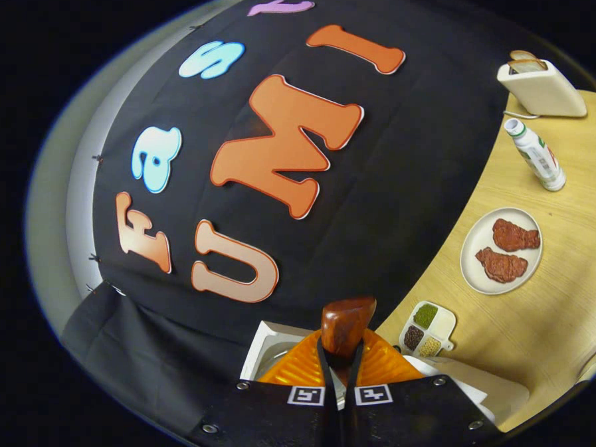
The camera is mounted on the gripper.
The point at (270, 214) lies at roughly twenty-four inches from the camera.
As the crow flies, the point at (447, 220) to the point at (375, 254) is eleven inches.
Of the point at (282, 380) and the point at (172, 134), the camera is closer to the point at (282, 380).
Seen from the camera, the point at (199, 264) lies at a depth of twenty-seven inches.
